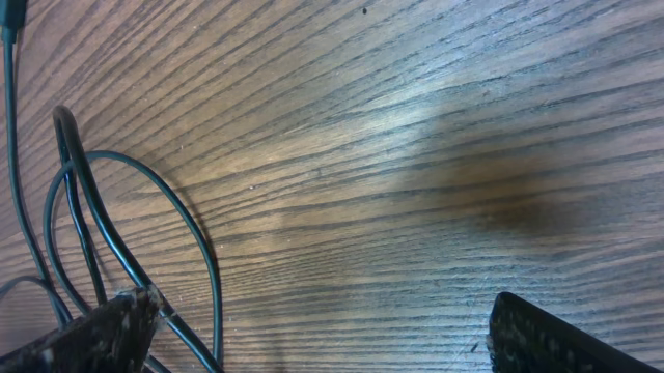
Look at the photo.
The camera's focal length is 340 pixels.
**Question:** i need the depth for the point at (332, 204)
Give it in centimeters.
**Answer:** approximately 14.8 centimeters

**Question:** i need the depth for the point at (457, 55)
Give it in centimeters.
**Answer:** approximately 12.1 centimeters

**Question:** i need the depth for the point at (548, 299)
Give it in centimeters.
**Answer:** approximately 12.2 centimeters

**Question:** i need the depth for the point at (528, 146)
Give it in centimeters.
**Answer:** approximately 11.7 centimeters

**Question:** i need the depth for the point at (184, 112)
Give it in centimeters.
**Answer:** approximately 17.2 centimeters

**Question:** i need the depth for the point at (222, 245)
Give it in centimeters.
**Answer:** approximately 17.6 centimeters

